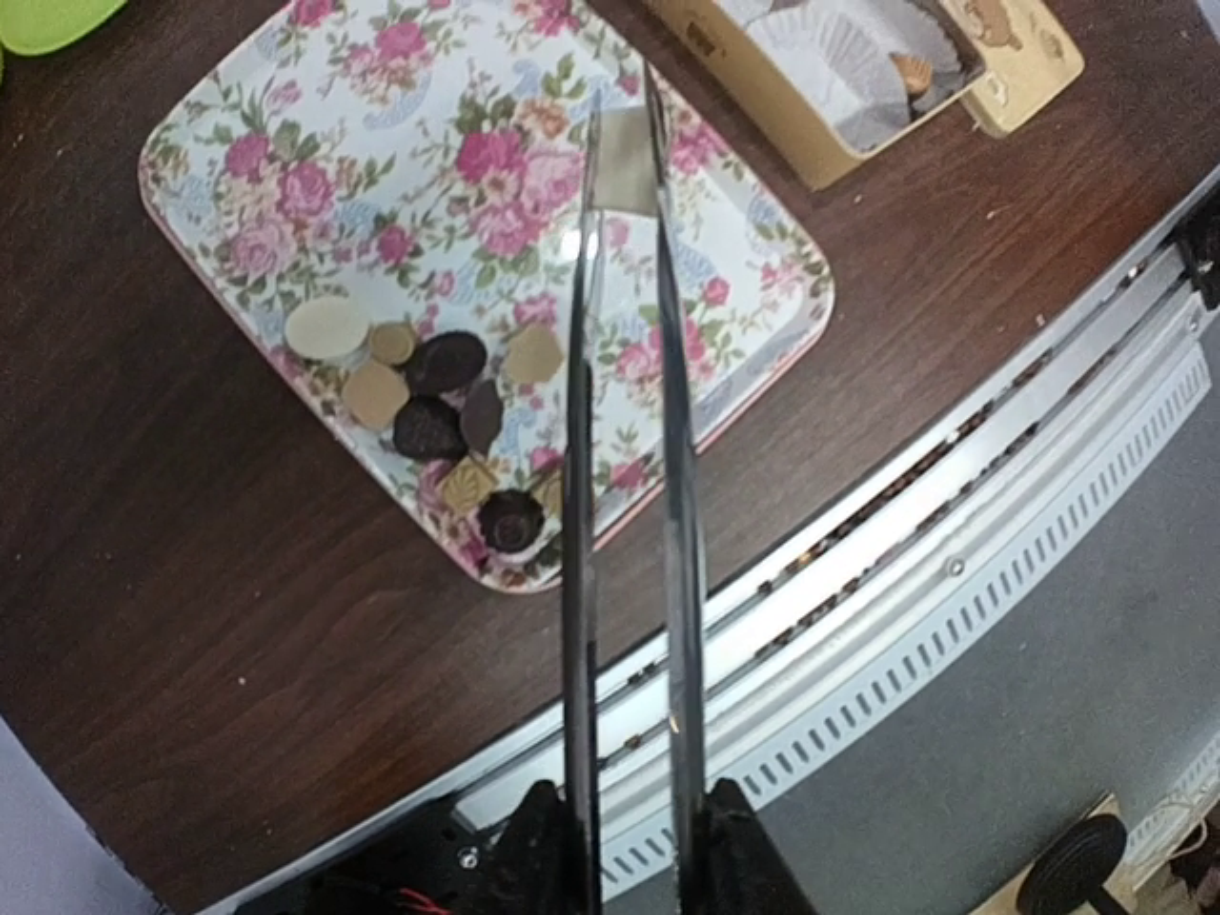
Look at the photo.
**Question:** For the log: distance between the floral tray at (378, 153) and the chocolate at (509, 515), in inches? No need to be exact. Tell me briefly.
**Answer:** 7 inches

**Question:** What's the chocolate at (509, 515)'s width, in inches? No need to be exact. Answer in a sentence.
**Answer:** I'd put it at 1 inch.

**Question:** Tell me the distance from the viewpoint to the chocolate at (509, 515). In inches, please. No need to be exact. Tell me briefly.
**Answer:** Maybe 11 inches.

